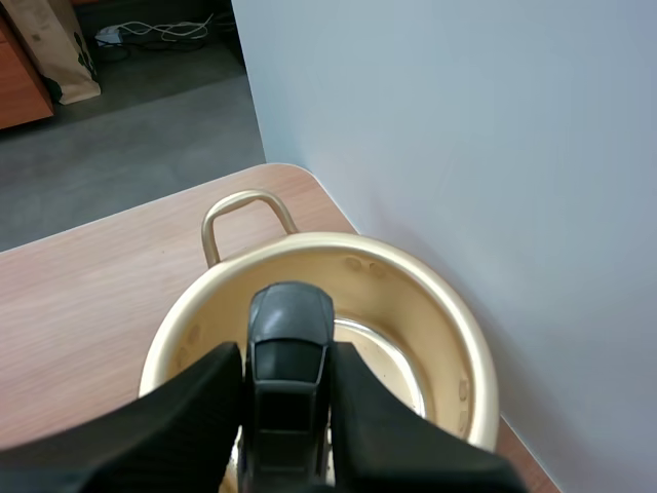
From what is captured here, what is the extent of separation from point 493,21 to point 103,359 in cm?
30.6

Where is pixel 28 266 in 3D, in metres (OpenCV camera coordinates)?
(-0.253, 0.013, 0.329)

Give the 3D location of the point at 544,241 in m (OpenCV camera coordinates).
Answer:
(0.098, -0.004, 0.182)

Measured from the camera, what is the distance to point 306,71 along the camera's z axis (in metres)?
0.349

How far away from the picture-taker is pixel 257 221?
0.349 m

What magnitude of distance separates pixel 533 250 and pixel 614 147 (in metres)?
0.063

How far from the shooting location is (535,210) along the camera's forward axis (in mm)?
180

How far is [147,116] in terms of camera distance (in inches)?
59.29

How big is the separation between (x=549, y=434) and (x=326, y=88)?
29.0 cm

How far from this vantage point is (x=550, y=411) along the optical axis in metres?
0.225

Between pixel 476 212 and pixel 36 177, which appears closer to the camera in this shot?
pixel 476 212

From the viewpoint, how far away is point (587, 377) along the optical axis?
18.8 centimetres

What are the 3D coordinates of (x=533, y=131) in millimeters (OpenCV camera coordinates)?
(85, -50, 167)

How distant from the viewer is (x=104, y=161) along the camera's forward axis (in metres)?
1.344

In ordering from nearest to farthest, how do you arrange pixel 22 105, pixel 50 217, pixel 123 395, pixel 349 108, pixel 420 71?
pixel 420 71 → pixel 123 395 → pixel 349 108 → pixel 50 217 → pixel 22 105

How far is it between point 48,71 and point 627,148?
1.968 meters

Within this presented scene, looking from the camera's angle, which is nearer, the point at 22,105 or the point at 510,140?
the point at 510,140

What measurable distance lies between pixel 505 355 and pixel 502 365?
0.011m

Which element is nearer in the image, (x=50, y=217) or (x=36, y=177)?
(x=50, y=217)

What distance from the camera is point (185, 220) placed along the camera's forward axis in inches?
13.94

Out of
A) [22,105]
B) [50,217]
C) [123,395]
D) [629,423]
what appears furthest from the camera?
[22,105]

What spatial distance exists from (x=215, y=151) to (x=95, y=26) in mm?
1386

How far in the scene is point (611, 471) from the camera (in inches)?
7.88
